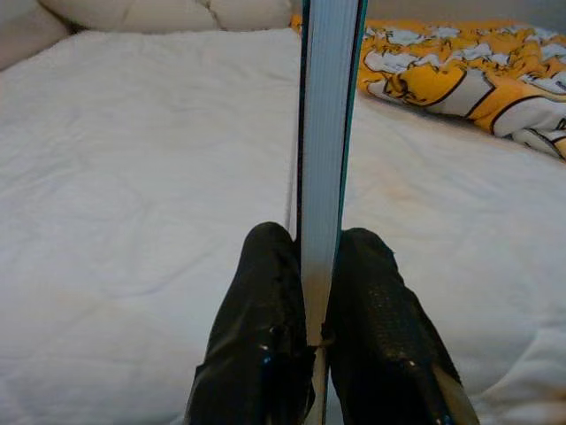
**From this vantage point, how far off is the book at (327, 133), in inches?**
2.7in

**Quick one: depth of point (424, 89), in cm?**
57.0cm

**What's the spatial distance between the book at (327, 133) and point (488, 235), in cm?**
36.8cm

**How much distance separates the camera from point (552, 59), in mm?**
867mm

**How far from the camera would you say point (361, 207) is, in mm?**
405mm

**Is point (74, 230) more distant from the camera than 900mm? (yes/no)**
no

